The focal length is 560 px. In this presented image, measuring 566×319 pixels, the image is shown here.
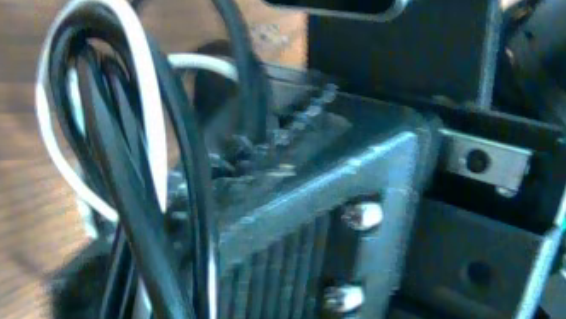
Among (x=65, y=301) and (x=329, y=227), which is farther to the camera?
(x=329, y=227)

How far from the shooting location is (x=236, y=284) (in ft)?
0.35

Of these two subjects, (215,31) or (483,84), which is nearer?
(483,84)

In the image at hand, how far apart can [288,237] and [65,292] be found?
0.04m

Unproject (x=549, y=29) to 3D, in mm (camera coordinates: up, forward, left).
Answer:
(38, 178, -77)

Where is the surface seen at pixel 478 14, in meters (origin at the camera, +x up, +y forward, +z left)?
(0.033, 0.136, -0.043)

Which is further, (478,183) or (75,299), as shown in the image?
(478,183)

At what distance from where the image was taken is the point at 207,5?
0.38m

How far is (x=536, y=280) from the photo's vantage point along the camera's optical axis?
0.424 feet

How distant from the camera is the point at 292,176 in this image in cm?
10.7

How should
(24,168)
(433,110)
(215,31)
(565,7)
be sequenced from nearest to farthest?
(433,110) → (565,7) → (24,168) → (215,31)

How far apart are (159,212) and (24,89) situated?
17.8cm

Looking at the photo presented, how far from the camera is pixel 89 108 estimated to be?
0.295 feet

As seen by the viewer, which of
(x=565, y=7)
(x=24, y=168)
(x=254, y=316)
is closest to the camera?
(x=254, y=316)

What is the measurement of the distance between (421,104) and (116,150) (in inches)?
3.14

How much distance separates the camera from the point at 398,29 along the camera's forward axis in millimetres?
146

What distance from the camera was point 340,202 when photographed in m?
0.11

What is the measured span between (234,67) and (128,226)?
65 millimetres

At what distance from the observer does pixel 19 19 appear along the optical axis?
0.24 meters

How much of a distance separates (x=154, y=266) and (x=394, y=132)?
0.190ft

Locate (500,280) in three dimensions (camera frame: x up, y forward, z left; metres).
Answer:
(-0.027, 0.128, -0.047)

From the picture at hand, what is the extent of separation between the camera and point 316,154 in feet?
0.37

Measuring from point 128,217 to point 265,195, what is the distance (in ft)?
0.09
